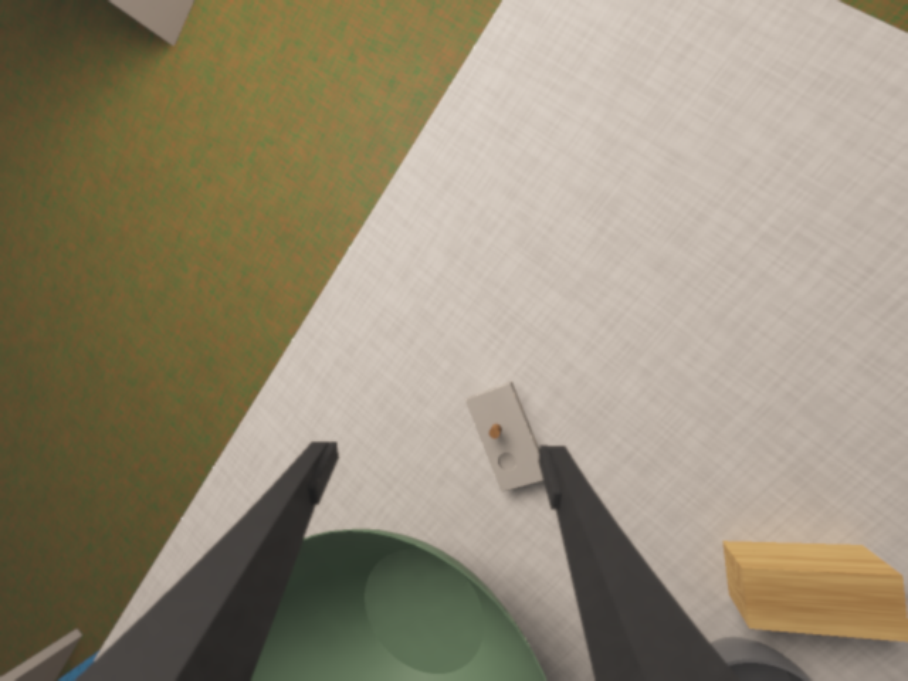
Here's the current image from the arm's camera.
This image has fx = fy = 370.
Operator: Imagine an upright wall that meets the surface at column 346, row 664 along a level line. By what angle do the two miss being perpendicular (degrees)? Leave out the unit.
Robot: 49
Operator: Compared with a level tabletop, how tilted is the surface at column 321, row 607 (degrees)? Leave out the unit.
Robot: 50
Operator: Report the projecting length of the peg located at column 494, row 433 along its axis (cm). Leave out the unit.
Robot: 1.3
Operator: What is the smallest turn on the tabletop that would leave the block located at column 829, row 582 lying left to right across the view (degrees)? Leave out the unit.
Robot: 8
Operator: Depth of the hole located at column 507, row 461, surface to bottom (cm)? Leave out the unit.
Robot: 0.4
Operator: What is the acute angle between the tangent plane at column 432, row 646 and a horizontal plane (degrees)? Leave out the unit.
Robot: 0
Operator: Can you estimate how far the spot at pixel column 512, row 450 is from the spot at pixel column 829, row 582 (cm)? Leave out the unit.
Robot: 20.2
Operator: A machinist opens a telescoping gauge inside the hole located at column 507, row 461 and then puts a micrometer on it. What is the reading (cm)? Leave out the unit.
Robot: 1.5
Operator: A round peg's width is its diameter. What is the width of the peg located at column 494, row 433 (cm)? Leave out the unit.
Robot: 0.8
